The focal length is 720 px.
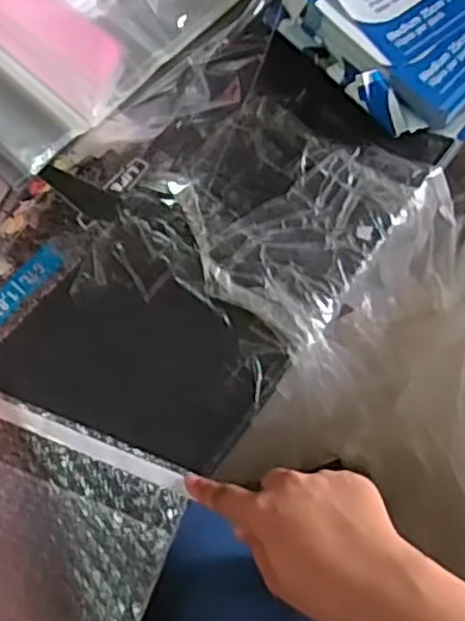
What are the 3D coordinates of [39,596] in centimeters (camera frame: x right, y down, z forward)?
(-12.9, 19.2, 46.7)

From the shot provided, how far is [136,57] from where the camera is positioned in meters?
0.591

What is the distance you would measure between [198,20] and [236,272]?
22.0 cm

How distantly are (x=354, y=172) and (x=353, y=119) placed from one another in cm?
4.8

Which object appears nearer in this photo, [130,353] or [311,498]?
[311,498]

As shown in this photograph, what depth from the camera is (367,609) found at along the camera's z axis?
1.230 ft

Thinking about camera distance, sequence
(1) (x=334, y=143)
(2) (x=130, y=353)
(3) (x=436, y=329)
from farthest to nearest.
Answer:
(3) (x=436, y=329)
(1) (x=334, y=143)
(2) (x=130, y=353)

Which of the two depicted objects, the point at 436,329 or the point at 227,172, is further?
the point at 436,329

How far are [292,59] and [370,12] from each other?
0.227 ft

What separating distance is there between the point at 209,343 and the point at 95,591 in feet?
0.626

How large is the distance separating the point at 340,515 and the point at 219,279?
21.3 cm

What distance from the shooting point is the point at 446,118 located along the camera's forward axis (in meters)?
0.595

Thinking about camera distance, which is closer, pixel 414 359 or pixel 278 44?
pixel 278 44

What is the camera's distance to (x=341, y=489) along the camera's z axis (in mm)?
416

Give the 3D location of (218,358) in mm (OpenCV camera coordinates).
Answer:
(-11, 36, 535)

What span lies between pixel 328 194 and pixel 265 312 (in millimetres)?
112

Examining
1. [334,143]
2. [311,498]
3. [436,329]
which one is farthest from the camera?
[436,329]

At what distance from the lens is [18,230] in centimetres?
54.8

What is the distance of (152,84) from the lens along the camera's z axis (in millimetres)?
590

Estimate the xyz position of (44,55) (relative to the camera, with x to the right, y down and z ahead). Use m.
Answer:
(-0.151, -0.204, 0.567)

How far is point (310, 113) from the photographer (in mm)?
619

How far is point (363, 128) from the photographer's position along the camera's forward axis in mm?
605

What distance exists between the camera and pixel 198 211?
1.859ft
